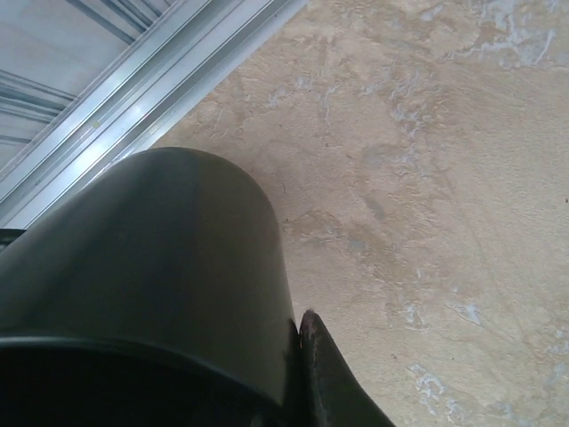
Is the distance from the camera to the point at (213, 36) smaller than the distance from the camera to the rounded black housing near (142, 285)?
No
